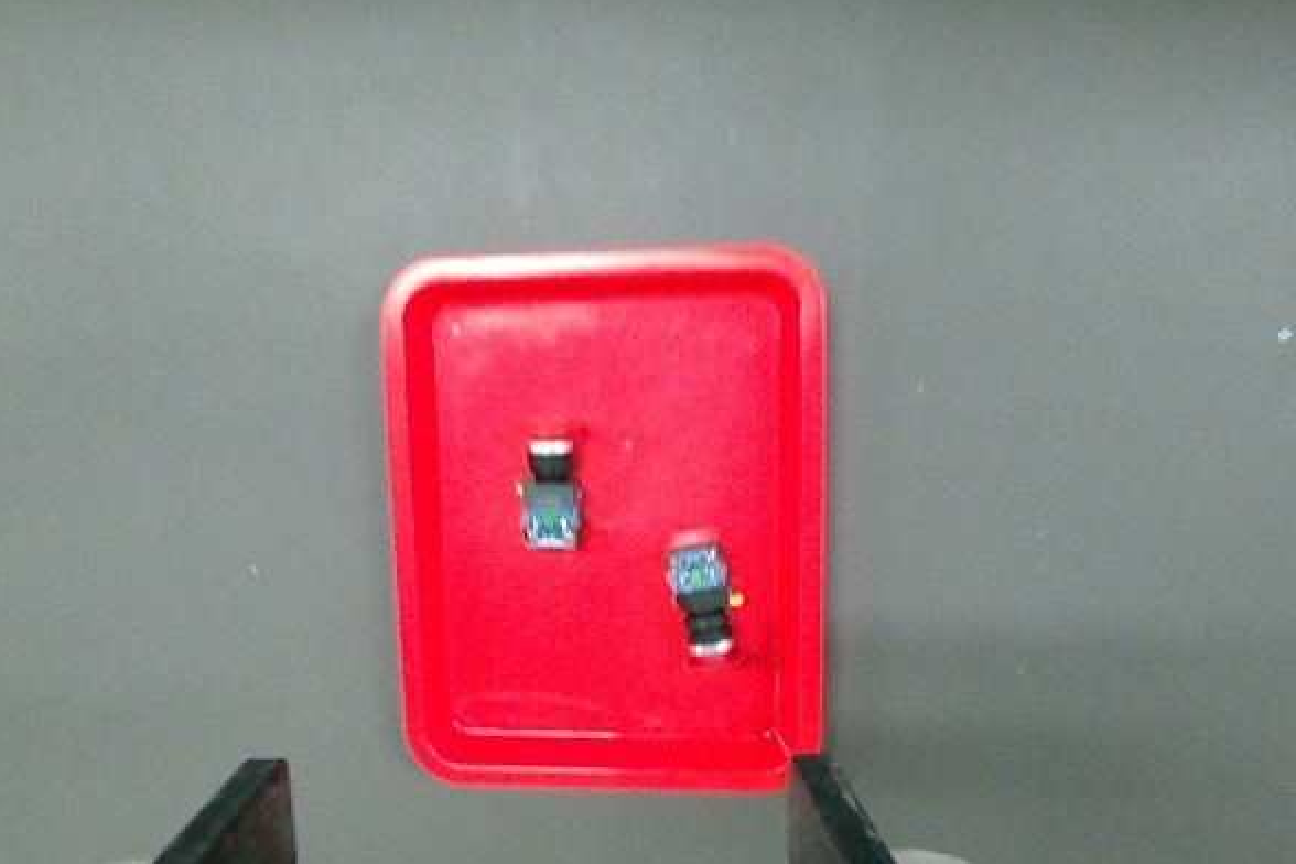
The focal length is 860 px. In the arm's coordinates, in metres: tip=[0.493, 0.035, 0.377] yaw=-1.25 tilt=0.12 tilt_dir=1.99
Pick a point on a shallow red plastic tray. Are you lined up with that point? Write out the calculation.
Shallow red plastic tray: pixel (675, 360)
Where the gripper would land: (653, 527)
Error right in the image ≈ 0.015 m
Error up in the image ≈ 0.103 m
Image right, in the arm's axes = (cos(yaw), sin(yaw)) = (cos(-1.25), sin(-1.25)) = (0.315, -0.949)
Image up, in the arm's axes = (-sin(yaw), cos(yaw)) = (0.949, 0.315)
Move = error right · image right + error up · image up = 0.015 · (0.315, -0.949) + 0.103 · (0.949, 0.315) = (0.102, 0.018) m
Target = tip + move = (0.493, 0.035) + (0.102, 0.018) = (0.595, 0.053) m
Distance to move = √(0.102² + 0.018²) = 0.104 m
Lined up (within 0.02 m)? 0.104 ≥ 0.02, so no
